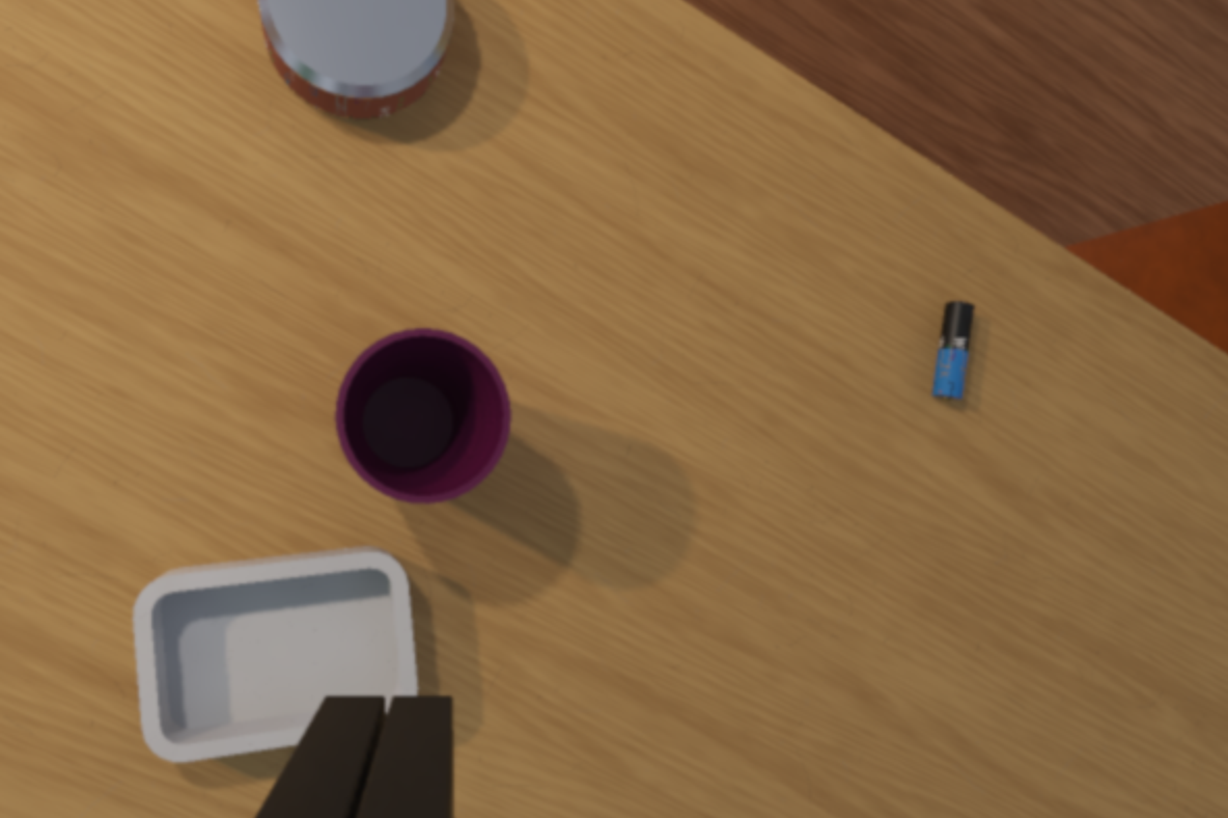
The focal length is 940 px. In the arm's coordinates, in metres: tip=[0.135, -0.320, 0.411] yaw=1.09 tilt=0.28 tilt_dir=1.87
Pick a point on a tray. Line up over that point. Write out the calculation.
Tray: pixel (268, 648)
Where the gripper would land: (343, 541)
Offset right in the image ≈ -0.033 m
Offset up in the image ≈ -0.047 m
Image right, in the arm's axes = (cos(yaw), sin(yaw)) = (cos(1.09), sin(1.09)) = (0.462, 0.887)
Image up, in the arm's axes = (-sin(yaw), cos(yaw)) = (-0.887, 0.462)
Move = offset right × image right + offset up × image up = -0.033 × (0.462, 0.887) + (-0.047) × (-0.887, 0.462) = (0.026, -0.051) m
Goal = tip + move = (0.135, -0.320) + (0.026, -0.051) = (0.161, -0.371) m
Length of the move = √(0.026² + (-0.051)²) = 0.057 m
Lined up before moving (within 0.02 m)? 0.057 ≥ 0.02, so no
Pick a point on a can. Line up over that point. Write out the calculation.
Can: pixel (355, 13)
Where the gripper would land: (343, 541)
Offset right in the image ≈ 0.002 m
Offset up in the image ≈ 0.231 m
Image right, in the arm's axes = (cos(yaw), sin(yaw)) = (cos(1.09), sin(1.09)) = (0.462, 0.887)
Image up, in the arm's axes = (-sin(yaw), cos(yaw)) = (-0.887, 0.462)
Move = offset right × image right + offset up × image up = 0.002 × (0.462, 0.887) + 0.231 × (-0.887, 0.462) = (-0.204, 0.108) m
Goal = tip + move = (0.135, -0.320) + (-0.204, 0.108) = (-0.069, -0.212) m
Length of the move = √((-0.204)² + 0.108²) = 0.231 m
Lined up before moving (within 0.02 m)? 0.231 ≥ 0.02, so no
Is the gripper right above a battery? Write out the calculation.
Battery: pixel (953, 351)
Where the gripper would land: (343, 541)
Offset right in the image ≈ 0.306 m
Offset up in the image ≈ 0.092 m
Image right, in the arm's axes = (cos(yaw), sin(yaw)) = (cos(1.09), sin(1.09)) = (0.462, 0.887)
Image up, in the arm's axes = (-sin(yaw), cos(yaw)) = (-0.887, 0.462)
Move = offset right × image right + offset up × image up = 0.306 × (0.462, 0.887) + 0.092 × (-0.887, 0.462) = (0.060, 0.314) m
Goal = tip + move = (0.135, -0.320) + (0.060, 0.314) = (0.195, -0.006) m
Length of the move = √(0.060² + 0.314²) = 0.320 m
Lined up (within 0.02 m)? 0.320 ≥ 0.02, so no
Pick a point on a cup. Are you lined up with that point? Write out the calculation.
Cup: pixel (424, 416)
Where the gripper would land: (343, 541)
Offset right in the image ≈ 0.036 m
Offset up in the image ≈ 0.057 m
Image right, in the arm's axes = (cos(yaw), sin(yaw)) = (cos(1.09), sin(1.09)) = (0.462, 0.887)
Image up, in the arm's axes = (-sin(yaw), cos(yaw)) = (-0.887, 0.462)
Move = offset right × image right + offset up × image up = 0.036 × (0.462, 0.887) + 0.057 × (-0.887, 0.462) = (-0.034, 0.058) m
Goal = tip + move = (0.135, -0.320) + (-0.034, 0.058) = (0.101, -0.262) m
Length of the move = √((-0.034)² + 0.058²) = 0.067 m
Lined up (within 0.02 m)? 0.067 ≥ 0.02, so no
